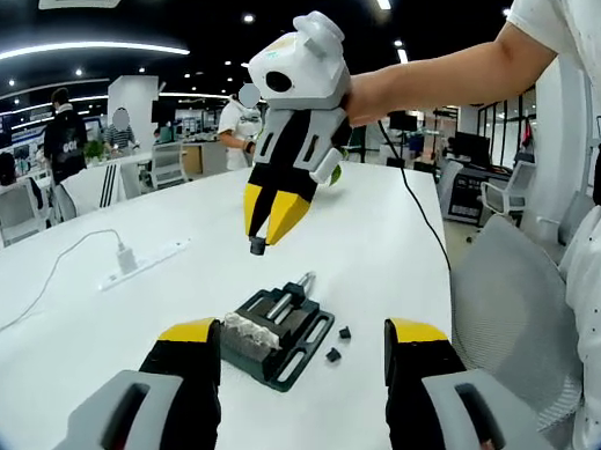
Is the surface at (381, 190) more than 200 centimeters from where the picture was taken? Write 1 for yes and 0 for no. 0
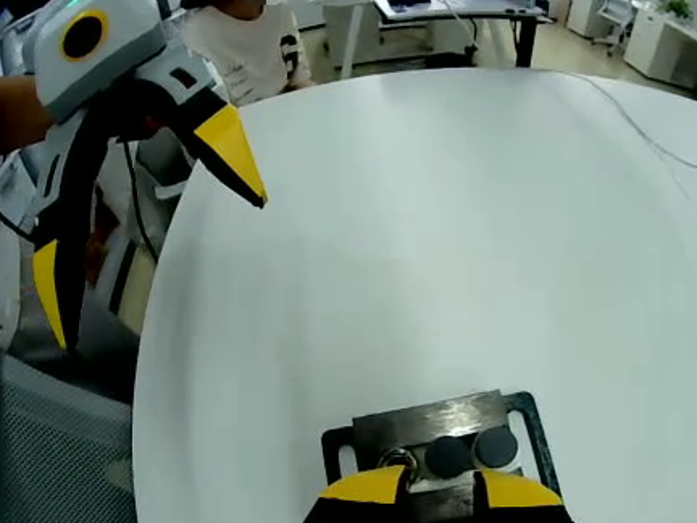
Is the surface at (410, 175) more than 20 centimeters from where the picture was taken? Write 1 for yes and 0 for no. 1
